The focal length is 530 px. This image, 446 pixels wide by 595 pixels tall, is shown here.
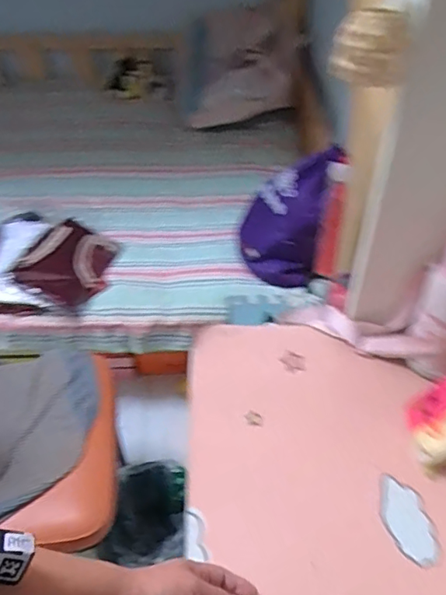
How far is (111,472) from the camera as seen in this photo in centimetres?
102.6

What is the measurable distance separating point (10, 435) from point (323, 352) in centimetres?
67.8

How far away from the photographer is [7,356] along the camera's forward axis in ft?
4.925

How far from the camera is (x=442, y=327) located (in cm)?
68.0

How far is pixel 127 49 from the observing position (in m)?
2.145

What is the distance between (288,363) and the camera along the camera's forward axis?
76.5 centimetres

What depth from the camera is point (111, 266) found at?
1.560 meters

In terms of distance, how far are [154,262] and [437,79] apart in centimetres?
111.7

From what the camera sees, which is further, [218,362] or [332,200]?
[218,362]

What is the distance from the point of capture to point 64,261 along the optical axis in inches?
59.86

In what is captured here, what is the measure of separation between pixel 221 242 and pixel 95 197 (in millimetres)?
472

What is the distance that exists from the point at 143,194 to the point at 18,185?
44.9cm

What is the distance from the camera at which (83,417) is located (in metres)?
1.100

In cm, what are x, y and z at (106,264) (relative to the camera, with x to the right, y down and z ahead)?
(-33.8, -9.3, 155.4)

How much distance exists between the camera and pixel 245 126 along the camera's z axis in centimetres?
195.5

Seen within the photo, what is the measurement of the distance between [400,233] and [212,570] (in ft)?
1.485

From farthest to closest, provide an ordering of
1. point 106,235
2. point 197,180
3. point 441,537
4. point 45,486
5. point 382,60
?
point 197,180 → point 106,235 → point 45,486 → point 441,537 → point 382,60

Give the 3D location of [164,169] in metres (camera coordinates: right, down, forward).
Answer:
(-0.215, -0.468, 1.984)

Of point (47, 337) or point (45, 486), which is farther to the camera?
point (47, 337)

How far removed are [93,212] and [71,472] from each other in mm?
922

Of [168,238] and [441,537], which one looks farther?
[168,238]

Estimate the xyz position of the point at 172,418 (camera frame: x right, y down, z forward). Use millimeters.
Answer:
(-156, 378, 1649)

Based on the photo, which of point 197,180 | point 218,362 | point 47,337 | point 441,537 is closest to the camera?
point 441,537
